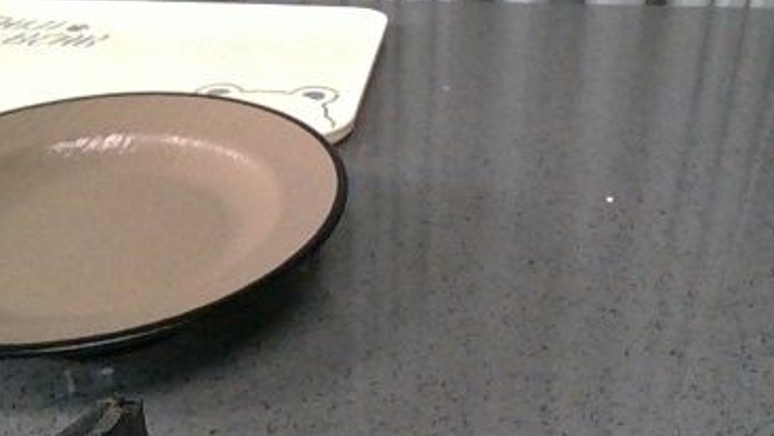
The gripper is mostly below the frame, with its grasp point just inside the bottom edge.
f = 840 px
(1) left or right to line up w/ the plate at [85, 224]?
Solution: Left
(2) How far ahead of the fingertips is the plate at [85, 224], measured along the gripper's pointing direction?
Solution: 10.5 inches
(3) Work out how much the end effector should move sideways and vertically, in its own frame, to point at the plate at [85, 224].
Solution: Left 6.2 inches and down 4.9 inches
